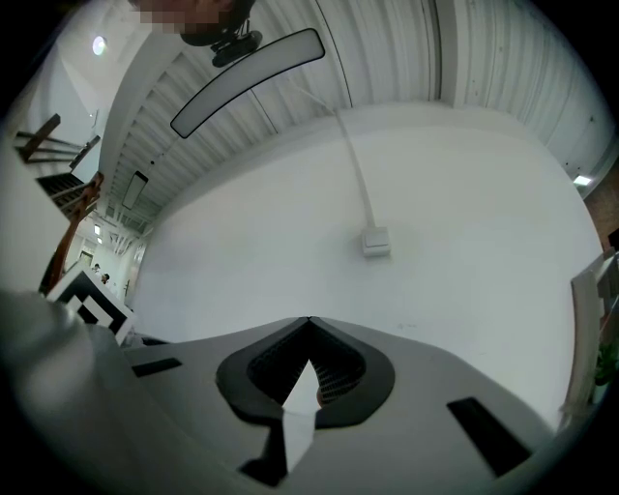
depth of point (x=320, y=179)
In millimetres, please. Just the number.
675
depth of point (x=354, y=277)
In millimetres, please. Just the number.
457
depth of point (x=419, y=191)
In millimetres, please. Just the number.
479
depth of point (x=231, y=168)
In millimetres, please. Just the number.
1149
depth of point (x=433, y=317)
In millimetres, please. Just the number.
327
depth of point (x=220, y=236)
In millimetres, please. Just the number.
801
